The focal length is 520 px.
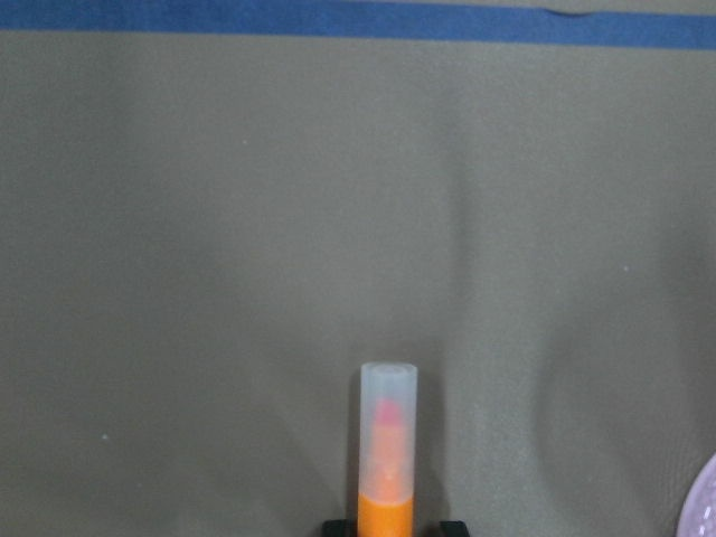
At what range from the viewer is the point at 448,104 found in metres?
0.15

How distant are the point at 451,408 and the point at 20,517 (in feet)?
0.42

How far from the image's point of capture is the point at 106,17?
5.51 inches

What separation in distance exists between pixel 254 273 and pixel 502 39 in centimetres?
9.8

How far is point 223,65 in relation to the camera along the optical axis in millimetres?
143

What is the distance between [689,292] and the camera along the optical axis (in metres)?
0.16

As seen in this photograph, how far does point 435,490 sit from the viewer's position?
0.512ft

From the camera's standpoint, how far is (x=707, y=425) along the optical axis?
0.530 ft

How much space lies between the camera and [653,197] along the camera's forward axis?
155 millimetres

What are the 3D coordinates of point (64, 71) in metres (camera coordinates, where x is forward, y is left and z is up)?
(0.140, 0.079, 0.054)

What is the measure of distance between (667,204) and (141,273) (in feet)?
0.51

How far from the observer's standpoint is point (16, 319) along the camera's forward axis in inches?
5.63

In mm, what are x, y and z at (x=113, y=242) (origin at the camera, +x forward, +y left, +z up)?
(144, 68, 8)

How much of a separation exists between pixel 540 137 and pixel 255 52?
0.278 ft

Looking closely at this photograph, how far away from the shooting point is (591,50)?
0.496 ft

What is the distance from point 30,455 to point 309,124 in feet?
0.40

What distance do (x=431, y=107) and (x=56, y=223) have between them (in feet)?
0.36

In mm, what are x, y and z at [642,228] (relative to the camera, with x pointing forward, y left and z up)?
(156, -86, 13)
